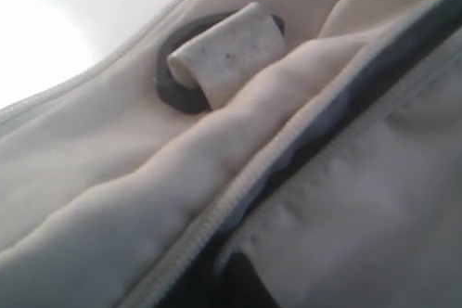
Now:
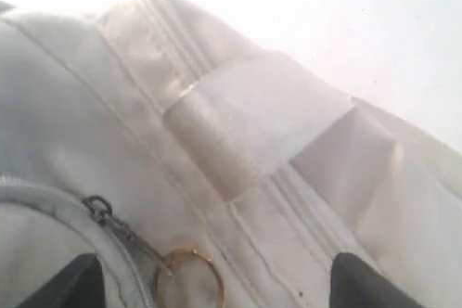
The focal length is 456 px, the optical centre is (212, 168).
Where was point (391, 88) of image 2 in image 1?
out of view
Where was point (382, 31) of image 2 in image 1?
out of view
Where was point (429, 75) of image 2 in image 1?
out of view
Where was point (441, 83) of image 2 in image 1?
out of view
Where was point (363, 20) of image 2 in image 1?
out of view
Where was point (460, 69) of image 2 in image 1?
out of view
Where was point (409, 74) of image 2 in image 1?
out of view
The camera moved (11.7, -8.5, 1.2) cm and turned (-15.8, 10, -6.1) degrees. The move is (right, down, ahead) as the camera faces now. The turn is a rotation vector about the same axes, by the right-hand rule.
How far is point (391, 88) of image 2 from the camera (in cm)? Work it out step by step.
Match in image 1: out of view, so can't triangulate
Depth by eye ≈ 27.7 cm
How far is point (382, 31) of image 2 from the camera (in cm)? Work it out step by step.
Match in image 1: out of view, so can't triangulate
Depth by eye ≈ 29.0 cm
